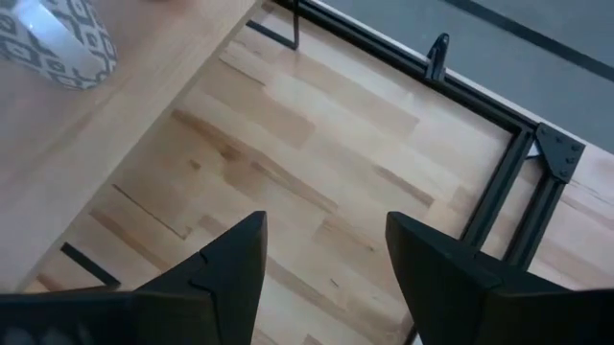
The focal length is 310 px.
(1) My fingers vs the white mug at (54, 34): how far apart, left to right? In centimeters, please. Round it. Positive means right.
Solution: -17
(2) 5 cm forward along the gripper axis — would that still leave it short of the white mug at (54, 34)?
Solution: yes
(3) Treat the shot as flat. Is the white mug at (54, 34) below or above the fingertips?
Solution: above
